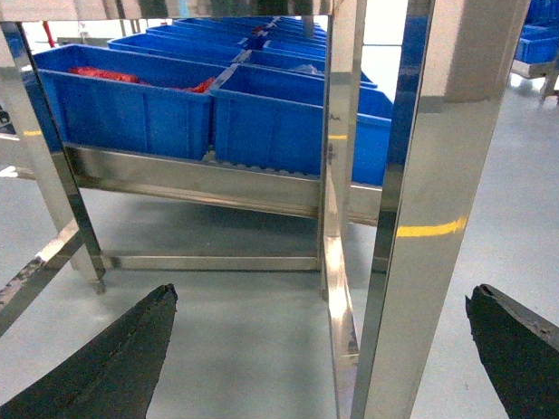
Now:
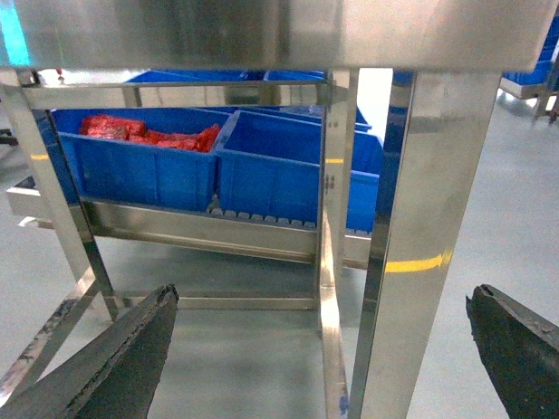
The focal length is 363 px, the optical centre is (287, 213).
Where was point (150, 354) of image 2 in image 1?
on the gripper
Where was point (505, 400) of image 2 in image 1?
on the gripper
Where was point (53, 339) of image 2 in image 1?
[28, 287]
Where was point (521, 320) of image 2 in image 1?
on the gripper
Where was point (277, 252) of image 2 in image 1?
[278, 205]
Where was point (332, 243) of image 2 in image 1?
[338, 187]
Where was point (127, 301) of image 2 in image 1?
[115, 260]
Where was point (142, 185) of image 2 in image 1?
[131, 131]
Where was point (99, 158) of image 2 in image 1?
[83, 99]
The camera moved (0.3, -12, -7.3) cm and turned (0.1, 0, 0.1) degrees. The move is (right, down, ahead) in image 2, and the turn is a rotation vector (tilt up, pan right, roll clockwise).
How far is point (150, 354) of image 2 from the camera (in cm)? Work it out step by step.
Match in image 1: it moves with the camera, so can't triangulate
Depth by eye ≈ 8.8 cm
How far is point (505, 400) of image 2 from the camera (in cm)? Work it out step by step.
Match in image 1: it moves with the camera, so can't triangulate
Depth by eye ≈ 8.7 cm
